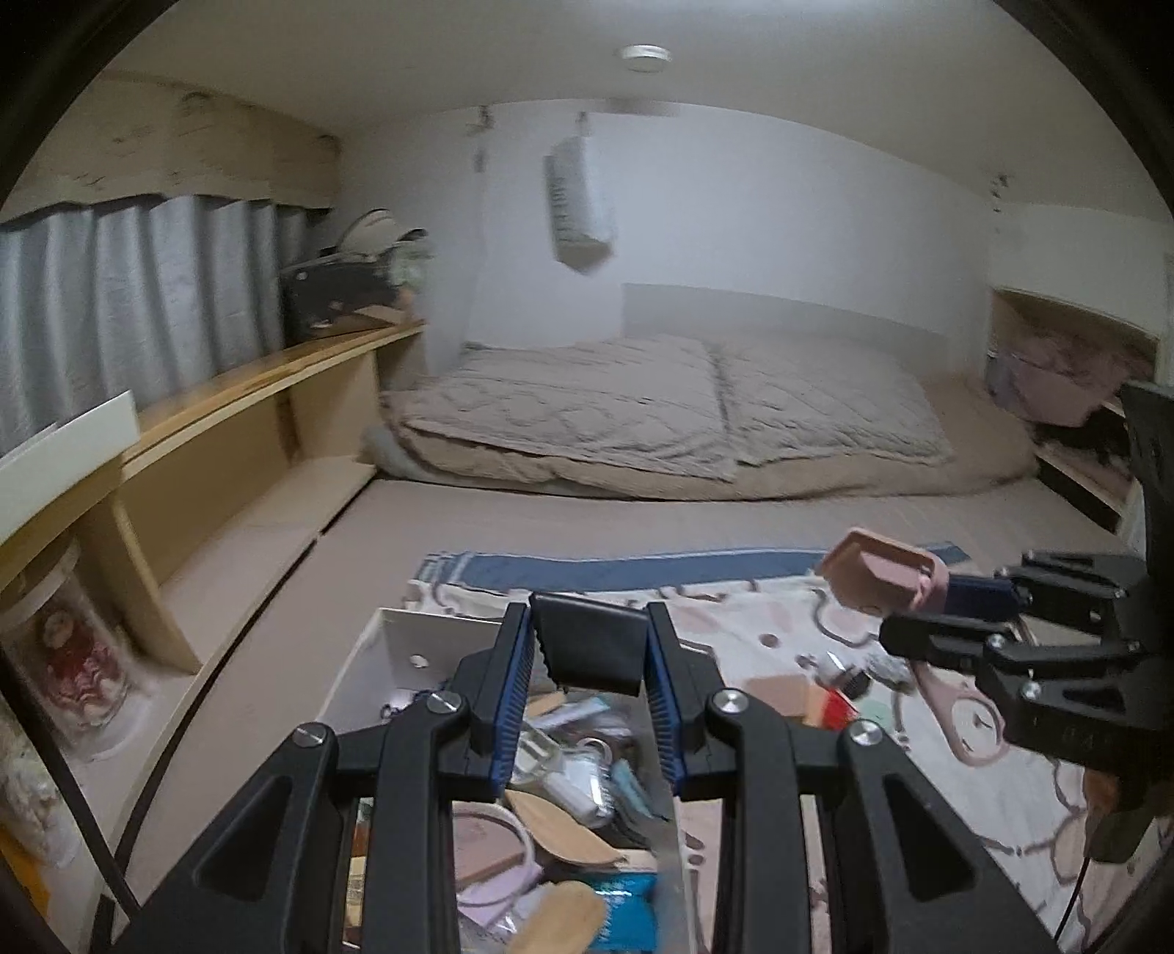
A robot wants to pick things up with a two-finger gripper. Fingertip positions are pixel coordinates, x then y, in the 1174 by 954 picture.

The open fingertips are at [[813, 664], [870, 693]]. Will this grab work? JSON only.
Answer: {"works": true}

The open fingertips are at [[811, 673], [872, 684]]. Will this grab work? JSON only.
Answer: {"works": true}

